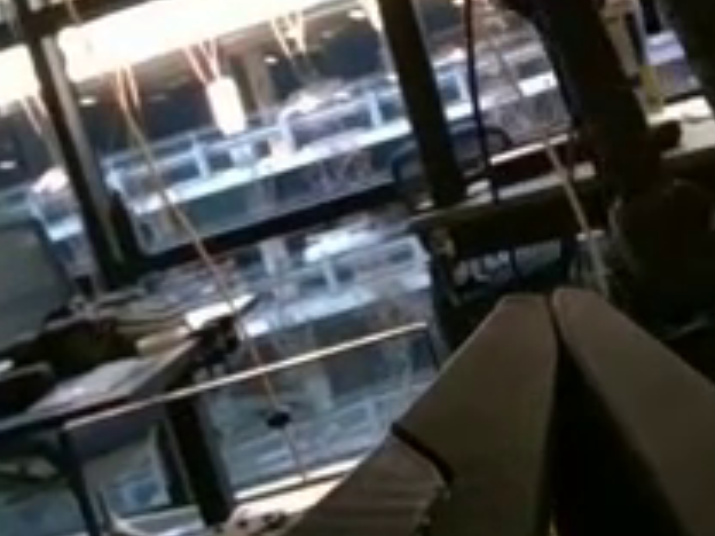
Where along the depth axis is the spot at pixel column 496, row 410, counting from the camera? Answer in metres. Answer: About 0.077 m
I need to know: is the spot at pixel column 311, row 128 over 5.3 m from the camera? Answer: No
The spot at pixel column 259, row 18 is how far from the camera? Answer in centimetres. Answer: About 334.1 cm
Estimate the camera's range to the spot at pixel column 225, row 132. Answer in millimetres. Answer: About 3415 mm
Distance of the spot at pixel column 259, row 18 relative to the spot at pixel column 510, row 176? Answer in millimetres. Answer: About 2104 mm
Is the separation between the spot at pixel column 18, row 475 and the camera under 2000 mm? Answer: No
